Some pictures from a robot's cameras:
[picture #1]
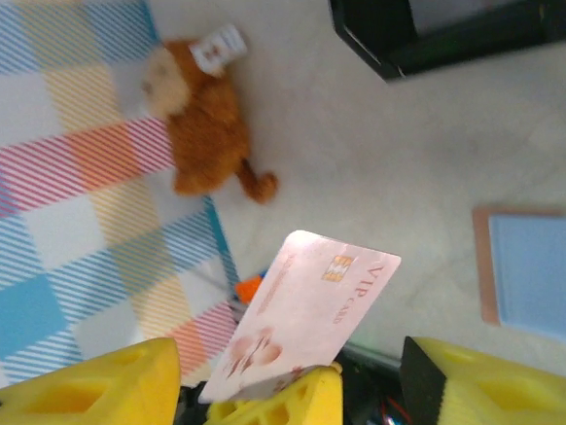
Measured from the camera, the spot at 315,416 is 6.3 in away.
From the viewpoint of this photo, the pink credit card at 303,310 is 5.7 in away.
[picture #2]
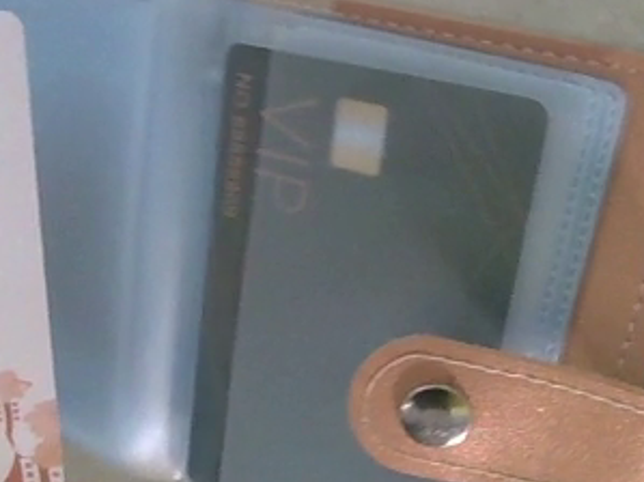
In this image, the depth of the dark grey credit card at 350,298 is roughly 5.4 in.
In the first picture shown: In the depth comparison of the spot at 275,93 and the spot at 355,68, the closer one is the spot at 355,68.
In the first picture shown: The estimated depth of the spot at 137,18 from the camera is 23.6 in.
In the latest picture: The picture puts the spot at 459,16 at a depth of 5.0 in.
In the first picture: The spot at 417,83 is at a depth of 11.7 in.
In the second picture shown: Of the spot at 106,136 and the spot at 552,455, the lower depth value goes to the spot at 552,455.
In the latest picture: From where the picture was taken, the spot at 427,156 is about 4.9 in away.
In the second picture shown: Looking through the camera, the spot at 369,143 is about 5.1 in away.
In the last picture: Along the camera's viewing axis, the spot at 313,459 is 5.8 in out.
